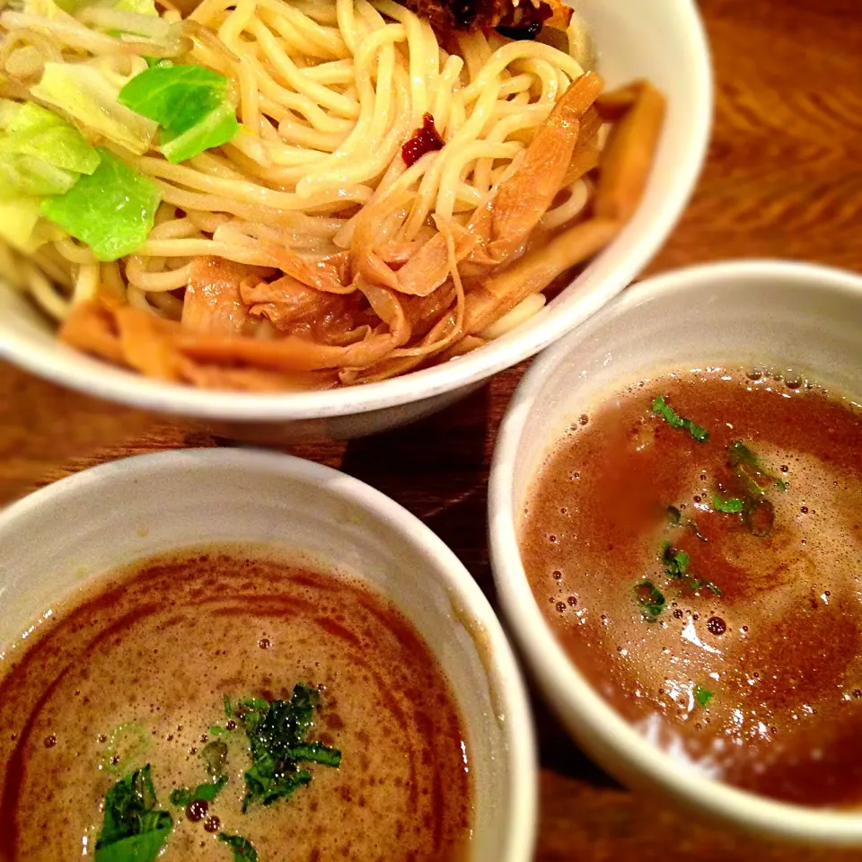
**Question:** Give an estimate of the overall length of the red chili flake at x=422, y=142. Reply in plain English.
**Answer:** Estimated 1.3 cm.

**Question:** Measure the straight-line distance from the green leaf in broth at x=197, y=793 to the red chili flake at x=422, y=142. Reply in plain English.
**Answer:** Close to 15.8 cm.

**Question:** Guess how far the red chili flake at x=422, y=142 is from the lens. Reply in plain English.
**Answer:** Looks like 29.7 cm.

